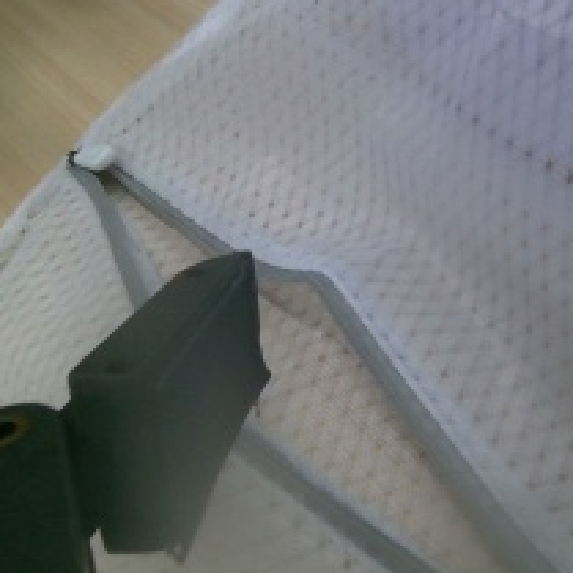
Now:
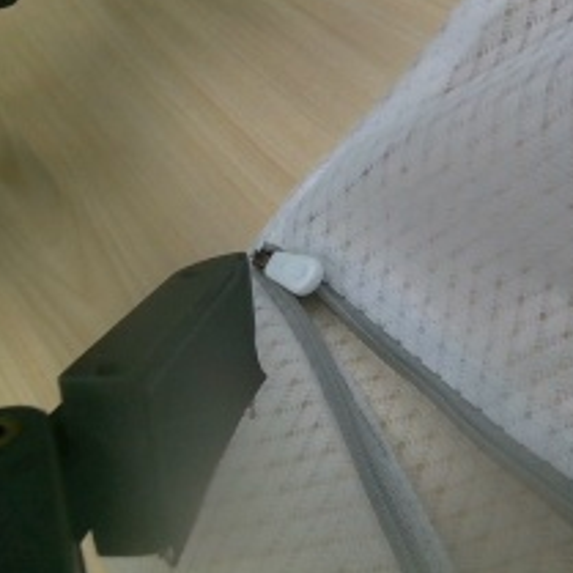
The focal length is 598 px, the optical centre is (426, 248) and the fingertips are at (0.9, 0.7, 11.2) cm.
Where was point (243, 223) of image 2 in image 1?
[65, 140]
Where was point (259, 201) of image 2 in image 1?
[78, 124]
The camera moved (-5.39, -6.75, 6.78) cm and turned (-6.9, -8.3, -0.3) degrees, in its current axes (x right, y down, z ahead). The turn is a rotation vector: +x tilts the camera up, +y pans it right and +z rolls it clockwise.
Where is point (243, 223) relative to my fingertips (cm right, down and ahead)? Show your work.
Match in image 1: (65, 140)
Lens distortion: small
Corrected for the turn = (65, 140) rotated by (6.9, 8.3, 0.3) degrees = (167, 73)
Disparity in y = 73 - 223 = -150 px
Pixels from centre = 73 - 248 = -175 px
Depth = (focal length × move down - pixels from centre × move ahead) / disparity = (598 × (-6.75) - (-175) × 6.78) / (-150) = (-4036.5 - (-1186.5)) / (-150) = -2850 / (-150) = 19.0 cm
Right of the camera = (x - centre x) × depth / focal length = (243 - 426) × 19.0 / 598 = -5.8 cm
Down from the camera = (y - centre y) × depth / focal length = (223 - 248) × 19.0 / 598 = -0.8 cm
From the fingertips = (right, down, depth) - fingertips = (-5.8, -0.8, 19.0) - (0.9, 0.7, 11.2) = (-6.7, -1.5, 7.8) cm
Between the fingers? no
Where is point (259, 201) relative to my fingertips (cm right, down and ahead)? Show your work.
Match in image 1: (78, 124)
Lens distortion: small
Corrected for the turn = (78, 124) rotated by (6.9, 8.3, 0.3) degrees = (178, 57)
Disparity in y = 57 - 201 = -144 px
Pixels from centre = 57 - 248 = -191 px
Depth = (focal length × move down - pixels from centre × move ahead) / disparity = (598 × (-6.75) - (-191) × 6.78) / (-144) = (-4036.5 - (-1294.98)) / (-144) = -2741.52 / (-144) = 19.0 cm
Right of the camera = (x - centre x) × depth / focal length = (259 - 426) × 19.0 / 598 = -5.3 cm
Down from the camera = (y - centre y) × depth / focal length = (201 - 248) × 19.0 / 598 = -1.5 cm
From the fingertips = (right, down, depth) - fingertips = (-5.3, -1.5, 19.0) - (0.9, 0.7, 11.2) = (-6.2, -2.2, 7.8) cm
Between the fingers? no
